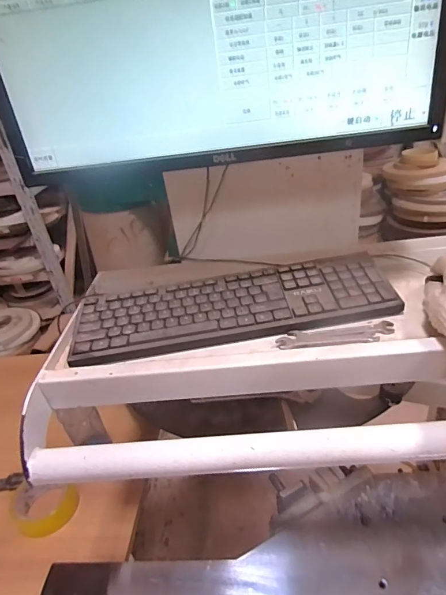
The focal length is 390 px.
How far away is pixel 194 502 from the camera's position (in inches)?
58.15

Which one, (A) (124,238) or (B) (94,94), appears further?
(A) (124,238)

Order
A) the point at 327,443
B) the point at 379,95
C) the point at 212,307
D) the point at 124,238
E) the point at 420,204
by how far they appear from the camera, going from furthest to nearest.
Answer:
the point at 124,238 → the point at 420,204 → the point at 212,307 → the point at 379,95 → the point at 327,443

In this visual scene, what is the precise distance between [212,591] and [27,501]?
384 mm

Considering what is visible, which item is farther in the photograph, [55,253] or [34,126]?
[55,253]

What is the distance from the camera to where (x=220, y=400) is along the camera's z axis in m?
0.746

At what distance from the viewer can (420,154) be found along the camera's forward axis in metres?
1.748

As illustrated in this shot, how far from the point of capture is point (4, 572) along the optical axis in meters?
0.603

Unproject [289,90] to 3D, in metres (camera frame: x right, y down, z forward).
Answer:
(0.075, -0.232, 0.448)

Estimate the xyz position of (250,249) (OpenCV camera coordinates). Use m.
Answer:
(0.046, -0.080, 0.662)

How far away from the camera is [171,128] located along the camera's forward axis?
1.568ft

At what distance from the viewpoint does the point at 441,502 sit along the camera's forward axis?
0.510 m

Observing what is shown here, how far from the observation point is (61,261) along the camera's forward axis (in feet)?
7.203

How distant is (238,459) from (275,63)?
428mm

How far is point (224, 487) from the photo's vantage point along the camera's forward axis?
1518mm

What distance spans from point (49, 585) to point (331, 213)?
2.102 ft

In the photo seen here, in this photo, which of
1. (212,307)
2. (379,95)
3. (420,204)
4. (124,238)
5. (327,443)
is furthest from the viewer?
(124,238)

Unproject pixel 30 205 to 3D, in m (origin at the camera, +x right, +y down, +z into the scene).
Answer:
(-0.920, -0.437, 1.921)

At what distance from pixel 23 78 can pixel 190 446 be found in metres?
0.444

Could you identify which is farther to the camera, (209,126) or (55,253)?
(55,253)

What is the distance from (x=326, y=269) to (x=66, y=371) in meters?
0.372

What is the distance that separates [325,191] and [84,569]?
0.627 m

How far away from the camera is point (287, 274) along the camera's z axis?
56.5 cm
